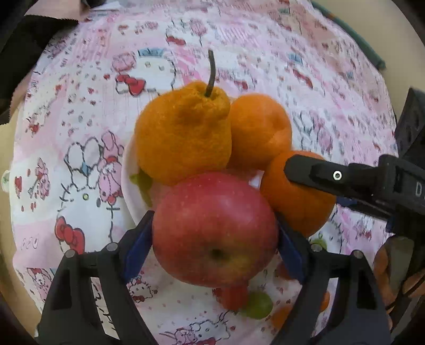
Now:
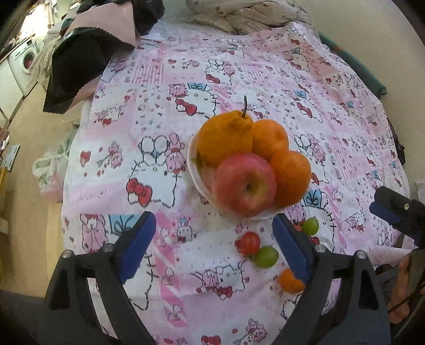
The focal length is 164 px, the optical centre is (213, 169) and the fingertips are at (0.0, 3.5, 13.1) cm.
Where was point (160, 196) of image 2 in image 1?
[94, 244]
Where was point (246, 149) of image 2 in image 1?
[219, 158]
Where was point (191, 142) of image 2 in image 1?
[128, 146]
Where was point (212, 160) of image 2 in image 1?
[160, 180]
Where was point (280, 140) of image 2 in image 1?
[281, 130]
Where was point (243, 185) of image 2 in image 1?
[206, 252]
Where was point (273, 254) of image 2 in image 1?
[266, 305]
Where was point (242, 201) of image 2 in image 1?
[207, 275]
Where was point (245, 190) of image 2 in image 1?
[210, 258]
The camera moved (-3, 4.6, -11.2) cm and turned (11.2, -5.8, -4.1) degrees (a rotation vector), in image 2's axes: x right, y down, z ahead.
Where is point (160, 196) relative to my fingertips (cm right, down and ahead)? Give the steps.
Match in image 1: (94, 244)
Lens distortion: too large to triangulate
Depth ~ 21.9 cm
Right of the camera ~ -7.5 cm
Down from the camera ~ 3.7 cm
Offset = (right, down, depth) - fingertips = (-7.5, 3.7, 21.9) - (0.0, 3.5, 13.1) = (-7.5, 0.2, 8.8) cm
Between the fingers? no
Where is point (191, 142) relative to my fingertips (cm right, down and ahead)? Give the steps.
Match in image 1: (128, 146)
Lens distortion: too large to triangulate
Depth ~ 26.2 cm
Right of the camera ~ -3.6 cm
Down from the camera ~ -4.5 cm
Offset = (right, down, depth) - fingertips = (-3.6, -4.5, 26.2) - (0.0, 3.5, 13.1) = (-3.6, -8.0, 13.1) cm
Between the fingers? no
